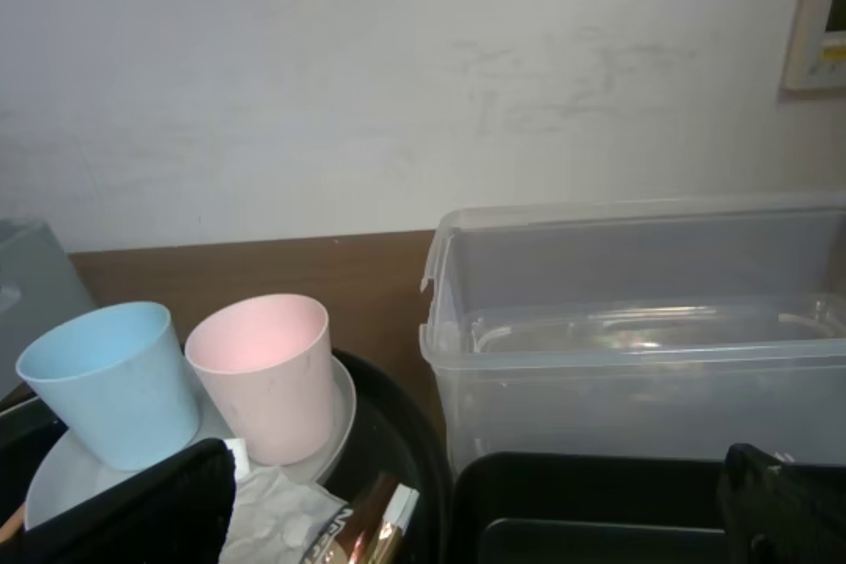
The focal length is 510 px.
If the end effector wanted to touch the plate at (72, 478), how should it shift along each of its own axes?
Answer: 242 mm to the left, 163 mm down and 153 mm forward, gripper frame.
left or right to line up w/ the blue cup?
Answer: left
Teleop check — nudging the hand 250 mm forward, would it still be short of the blue cup?
Answer: Nope.
